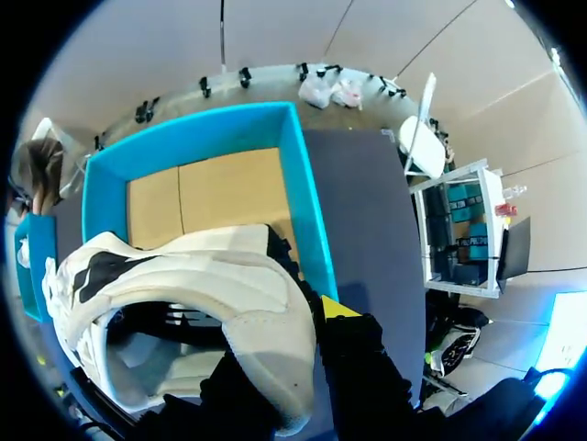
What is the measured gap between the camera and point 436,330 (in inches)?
43.34

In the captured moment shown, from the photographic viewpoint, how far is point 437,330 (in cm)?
108.1

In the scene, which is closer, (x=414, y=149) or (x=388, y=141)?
(x=388, y=141)

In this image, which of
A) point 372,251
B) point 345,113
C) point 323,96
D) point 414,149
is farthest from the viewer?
point 345,113

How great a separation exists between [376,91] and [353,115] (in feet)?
1.827

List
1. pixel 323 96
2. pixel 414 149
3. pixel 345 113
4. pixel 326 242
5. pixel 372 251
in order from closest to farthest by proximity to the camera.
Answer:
pixel 326 242, pixel 372 251, pixel 414 149, pixel 323 96, pixel 345 113

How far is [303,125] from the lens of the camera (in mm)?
1277

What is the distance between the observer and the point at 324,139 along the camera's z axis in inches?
15.99

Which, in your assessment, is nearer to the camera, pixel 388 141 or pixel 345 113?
pixel 388 141

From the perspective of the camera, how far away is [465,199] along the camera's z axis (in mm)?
916

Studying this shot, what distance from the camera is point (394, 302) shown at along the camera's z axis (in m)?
0.407

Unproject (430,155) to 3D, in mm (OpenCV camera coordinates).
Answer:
(772, -436, 965)

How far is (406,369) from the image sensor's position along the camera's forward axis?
401 millimetres

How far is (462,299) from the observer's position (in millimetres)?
1327

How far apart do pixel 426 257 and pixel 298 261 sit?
1.296 m

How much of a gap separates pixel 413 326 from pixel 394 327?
0.073 meters

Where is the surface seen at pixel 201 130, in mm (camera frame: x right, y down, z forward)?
(-162, -147, 241)

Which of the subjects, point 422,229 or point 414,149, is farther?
point 422,229

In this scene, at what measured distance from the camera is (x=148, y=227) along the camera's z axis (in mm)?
287

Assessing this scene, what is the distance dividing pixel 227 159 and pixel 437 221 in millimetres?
1368

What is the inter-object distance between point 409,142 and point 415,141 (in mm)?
129

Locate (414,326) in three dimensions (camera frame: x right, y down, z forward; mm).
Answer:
(296, 276, 418)

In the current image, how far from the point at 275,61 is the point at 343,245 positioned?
159.0cm
